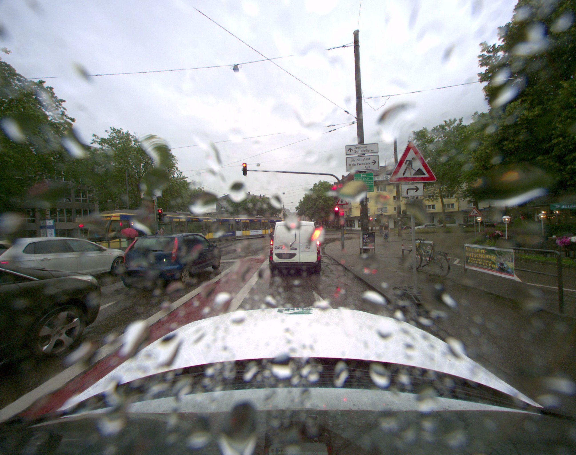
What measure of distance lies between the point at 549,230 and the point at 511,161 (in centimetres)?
623

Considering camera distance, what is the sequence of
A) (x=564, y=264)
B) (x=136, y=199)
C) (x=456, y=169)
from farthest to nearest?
(x=136, y=199) → (x=456, y=169) → (x=564, y=264)

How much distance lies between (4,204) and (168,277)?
4231 cm

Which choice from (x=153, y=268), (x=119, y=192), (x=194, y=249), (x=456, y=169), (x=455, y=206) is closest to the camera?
(x=153, y=268)

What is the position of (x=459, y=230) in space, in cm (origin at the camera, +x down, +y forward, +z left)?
(59, 3104, -2409)

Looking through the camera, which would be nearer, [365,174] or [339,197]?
[365,174]

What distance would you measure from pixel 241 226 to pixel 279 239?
24.3 m

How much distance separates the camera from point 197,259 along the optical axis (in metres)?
6.53

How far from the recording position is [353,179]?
1138cm

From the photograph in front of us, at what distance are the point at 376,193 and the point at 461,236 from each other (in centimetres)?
1898

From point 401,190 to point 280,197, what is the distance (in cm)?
395

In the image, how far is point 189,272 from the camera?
5.89m

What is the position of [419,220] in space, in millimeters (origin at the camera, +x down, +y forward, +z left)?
(-1467, 52823, -31215)

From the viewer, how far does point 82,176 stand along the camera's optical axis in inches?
1427

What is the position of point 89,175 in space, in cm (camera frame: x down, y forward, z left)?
(-783, 3388, 3193)

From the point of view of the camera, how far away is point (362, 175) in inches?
452

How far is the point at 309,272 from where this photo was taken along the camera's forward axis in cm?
698

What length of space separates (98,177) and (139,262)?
4084cm

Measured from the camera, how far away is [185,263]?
19.0ft

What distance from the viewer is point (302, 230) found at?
274 inches

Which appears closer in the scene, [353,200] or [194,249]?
[194,249]

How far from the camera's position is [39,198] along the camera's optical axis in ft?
108

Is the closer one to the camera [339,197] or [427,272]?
[427,272]
